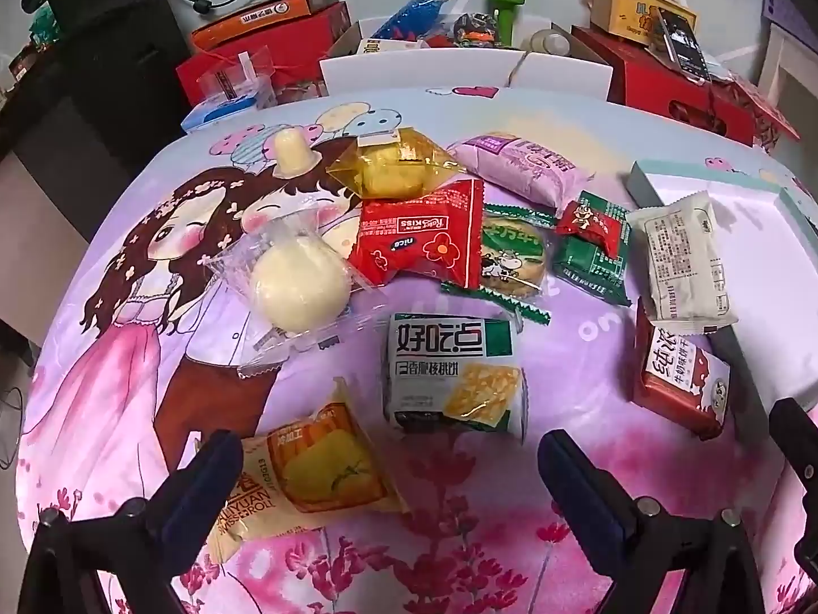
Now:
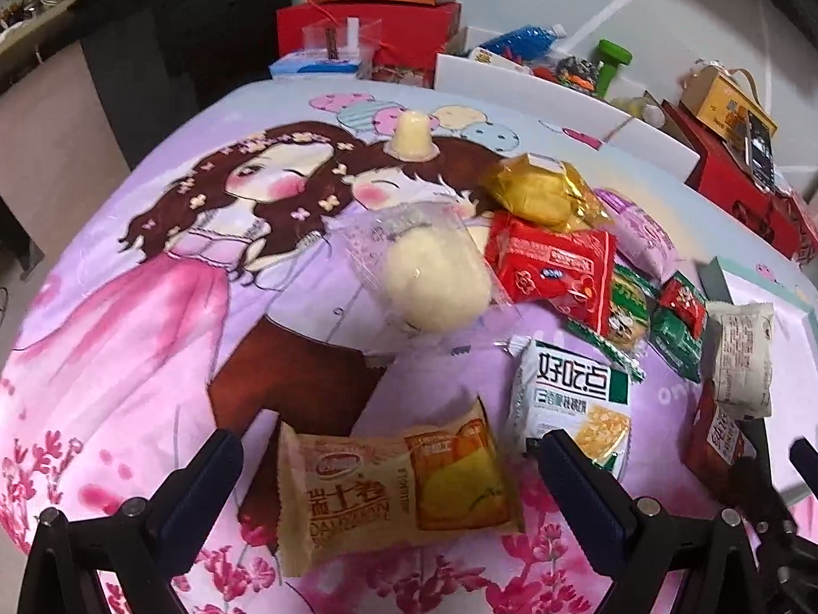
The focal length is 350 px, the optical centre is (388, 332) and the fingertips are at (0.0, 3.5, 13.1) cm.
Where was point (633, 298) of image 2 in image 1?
[520, 237]
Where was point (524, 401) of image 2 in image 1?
[390, 377]
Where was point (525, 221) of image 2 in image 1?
[382, 200]
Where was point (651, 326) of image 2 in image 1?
[552, 260]
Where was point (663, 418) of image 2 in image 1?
[592, 356]
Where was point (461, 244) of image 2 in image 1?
[302, 247]
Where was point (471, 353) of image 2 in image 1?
[343, 343]
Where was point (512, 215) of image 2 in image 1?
[368, 199]
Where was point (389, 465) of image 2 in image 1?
[253, 456]
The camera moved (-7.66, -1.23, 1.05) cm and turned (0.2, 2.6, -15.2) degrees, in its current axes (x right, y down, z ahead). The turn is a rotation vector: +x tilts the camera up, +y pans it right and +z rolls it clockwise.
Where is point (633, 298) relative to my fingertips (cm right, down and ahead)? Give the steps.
Match in image 1: (520, 237)
Lens distortion: too large to triangulate
Depth ≈ 18.4 cm
Right of the camera ≈ 15.8 cm
Down from the camera ≈ -2.2 cm
Offset = (right, down, depth) − fingertips = (15.8, -2.2, 18.4) − (0.0, 3.5, 13.1) = (15.8, -5.7, 5.3) cm
Would the fingertips close on that exact spot? no
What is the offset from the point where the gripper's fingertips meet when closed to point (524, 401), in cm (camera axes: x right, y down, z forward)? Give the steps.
Match in image 1: (390, 377)
Lens distortion: small
With the camera's turn undone = (390, 377) rotated by (-0.2, -2.6, 15.2) degrees = (362, 375)
Shift in x = 362 − 524 = -162 px
Pixels from centre = 362 − 388 = -26 px
Depth = (focal length × move right − pixels from centre × move ahead) ÷ shift = (350 × (-7.66) − (-26) × 1.05) ÷ (-162) = (-2681 − (-27.3)) ÷ (-162) = -2653.7 ÷ (-162) = 16.4 cm
Right of the camera ≈ 6.8 cm
Down from the camera ≈ 3.4 cm
Offset = (right, down, depth) − fingertips = (6.8, 3.4, 16.4) − (0.0, 3.5, 13.1) = (6.8, -0.1, 3.3) cm
Would the fingertips close on that exact spot? no
